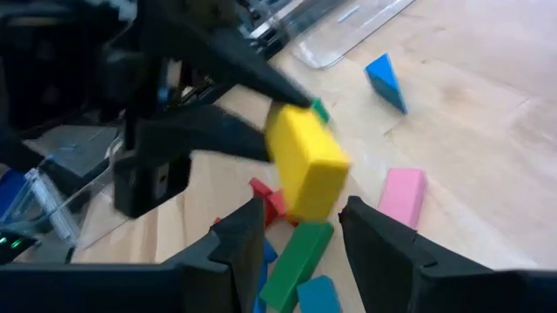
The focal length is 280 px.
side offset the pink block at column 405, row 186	3.1 inches to the right.
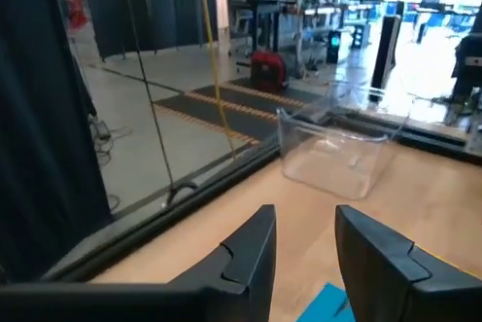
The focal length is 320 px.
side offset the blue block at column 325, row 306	1.4 inches to the right.
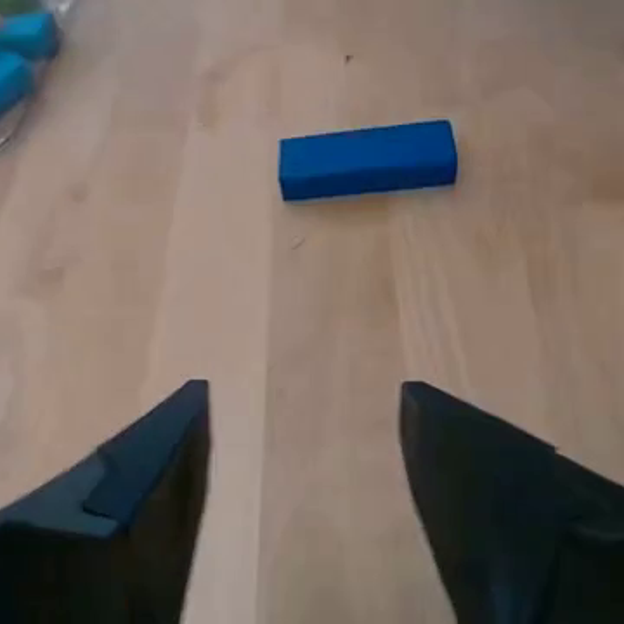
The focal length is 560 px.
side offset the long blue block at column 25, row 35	5.8 inches to the left.
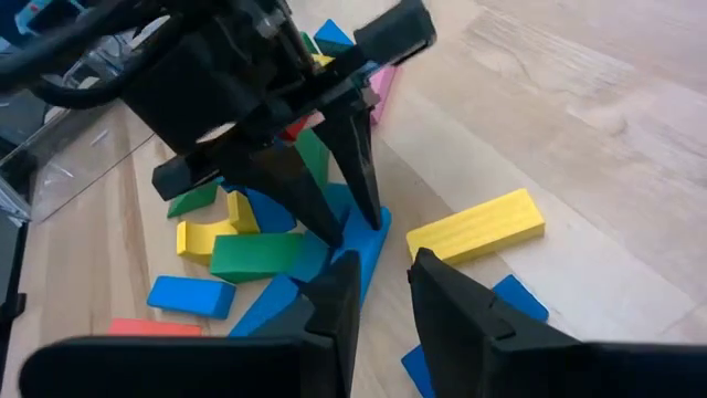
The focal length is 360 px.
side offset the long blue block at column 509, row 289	2.5 inches to the right.
